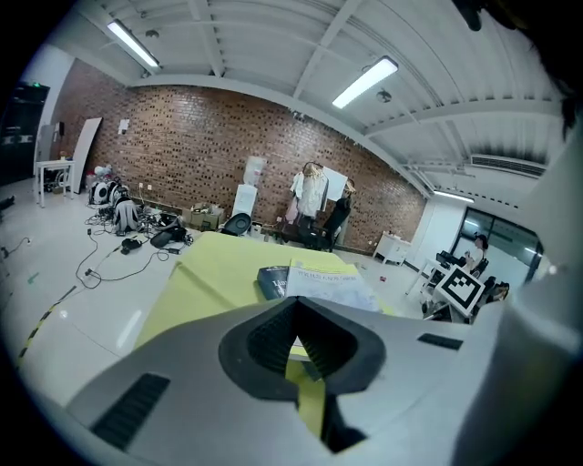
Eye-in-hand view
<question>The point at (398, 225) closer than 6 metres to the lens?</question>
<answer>Yes</answer>
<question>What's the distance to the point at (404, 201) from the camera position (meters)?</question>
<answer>3.4 metres</answer>
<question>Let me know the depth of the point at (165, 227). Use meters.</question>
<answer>1.4 metres</answer>
